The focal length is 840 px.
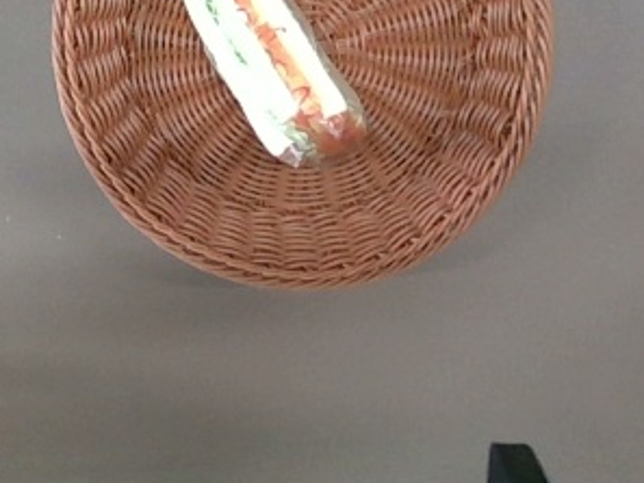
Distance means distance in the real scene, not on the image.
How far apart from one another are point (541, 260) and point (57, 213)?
1.100 ft

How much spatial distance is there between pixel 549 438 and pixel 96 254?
35.5 cm

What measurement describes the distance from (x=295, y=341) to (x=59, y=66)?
25.0 centimetres

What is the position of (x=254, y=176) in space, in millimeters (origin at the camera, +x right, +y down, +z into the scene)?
(-45, -43, 554)

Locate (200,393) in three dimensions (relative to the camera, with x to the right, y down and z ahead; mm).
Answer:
(-88, 109, 616)

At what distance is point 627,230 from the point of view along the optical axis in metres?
0.584

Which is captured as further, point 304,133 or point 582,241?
point 582,241

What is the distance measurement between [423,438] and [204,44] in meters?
0.334

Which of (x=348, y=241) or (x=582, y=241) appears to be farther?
(x=582, y=241)

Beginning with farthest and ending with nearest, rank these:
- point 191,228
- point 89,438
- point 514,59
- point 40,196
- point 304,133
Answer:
1. point 89,438
2. point 40,196
3. point 191,228
4. point 514,59
5. point 304,133

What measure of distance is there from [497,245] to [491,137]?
0.322ft

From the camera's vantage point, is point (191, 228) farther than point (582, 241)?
No

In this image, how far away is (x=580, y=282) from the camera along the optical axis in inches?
23.45

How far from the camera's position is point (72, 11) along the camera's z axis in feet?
1.557

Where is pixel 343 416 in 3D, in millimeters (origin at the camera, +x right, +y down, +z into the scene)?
(16, 127, 624)

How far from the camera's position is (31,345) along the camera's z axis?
1.974ft

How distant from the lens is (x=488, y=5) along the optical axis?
510 millimetres

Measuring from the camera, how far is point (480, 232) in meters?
0.582

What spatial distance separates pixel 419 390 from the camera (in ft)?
2.031

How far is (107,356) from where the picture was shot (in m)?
0.605

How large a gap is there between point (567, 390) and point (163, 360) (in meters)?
0.293

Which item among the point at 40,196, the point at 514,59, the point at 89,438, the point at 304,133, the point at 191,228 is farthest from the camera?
the point at 89,438

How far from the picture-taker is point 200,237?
1.743 feet
